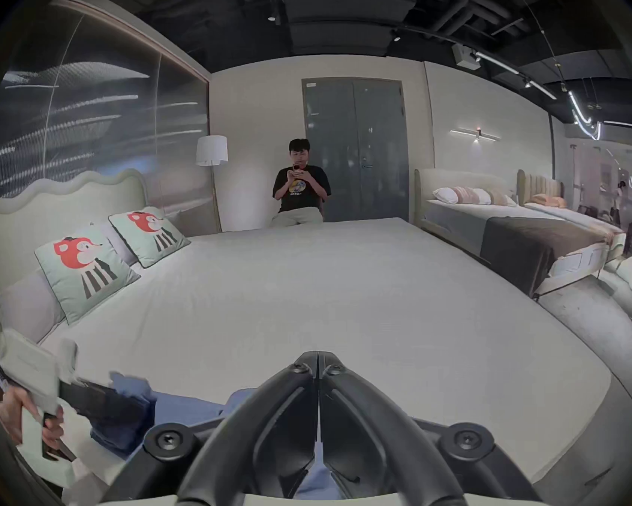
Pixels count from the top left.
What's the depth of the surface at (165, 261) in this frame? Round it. approximately 96 cm
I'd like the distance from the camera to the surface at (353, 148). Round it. approximately 272 cm
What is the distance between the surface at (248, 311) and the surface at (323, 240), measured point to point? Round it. approximately 60 cm
